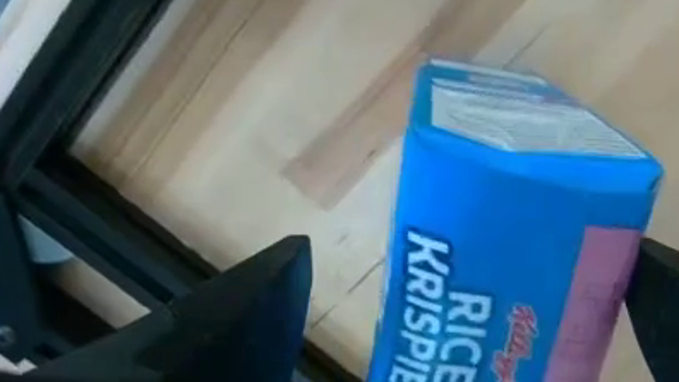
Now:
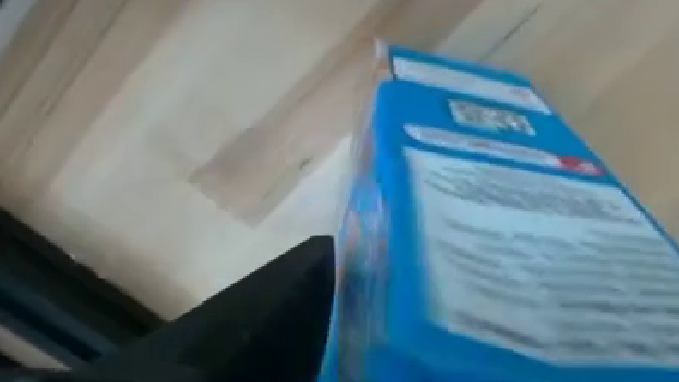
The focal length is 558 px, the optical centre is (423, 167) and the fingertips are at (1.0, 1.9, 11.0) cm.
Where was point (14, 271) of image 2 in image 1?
[141, 249]
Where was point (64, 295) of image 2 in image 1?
[177, 267]
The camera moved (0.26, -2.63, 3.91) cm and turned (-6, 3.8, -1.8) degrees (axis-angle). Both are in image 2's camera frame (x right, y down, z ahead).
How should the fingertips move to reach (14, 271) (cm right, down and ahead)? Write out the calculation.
In image 1: (141, 249)
Lens distortion: small
Without the rotation = (141, 249) rotated by (6, -3.8, 1.8) degrees = (94, 182)
Shift in y = 182 - 271 = -89 px
Pixels from centre = 182 - 167 = 15 px
Depth = (focal length * move down - pixels from centre * move ahead) / shift = (558 * (-2.63) - 15 * 3.91) / (-89) = (-1467.54 - 58.65) / (-89) = -1526.19 / (-89) = 17.1 cm
Right of the camera ~ -12.7 cm
Down from the camera ~ 3.3 cm
From the fingertips = (right, down, depth) - fingertips = (-12.7, 3.3, 17.1) - (1.0, 1.9, 11.0) = (-13.7, 1.4, 6.1) cm
Would the fingertips close on that exact spot? no
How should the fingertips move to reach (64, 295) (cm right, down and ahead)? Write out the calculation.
In image 1: (177, 267)
Lens distortion: small
Without the rotation = (177, 267) rotated by (6, -3.8, 1.8) degrees = (133, 201)
Shift in y = 201 - 295 = -94 px
Pixels from centre = 201 - 167 = 34 px
Depth = (focal length * move down - pixels from centre * move ahead) / shift = (558 * (-2.63) - 34 * 3.91) / (-94) = (-1467.54 - 132.94) / (-94) = -1600.48 / (-94) = 17.0 cm
Right of the camera ~ -11.1 cm
Down from the camera ~ 3.9 cm
From the fingertips = (right, down, depth) - fingertips = (-11.1, 3.9, 17.0) - (1.0, 1.9, 11.0) = (-12.1, 2.0, 6.0) cm
Would the fingertips close on that exact spot? no
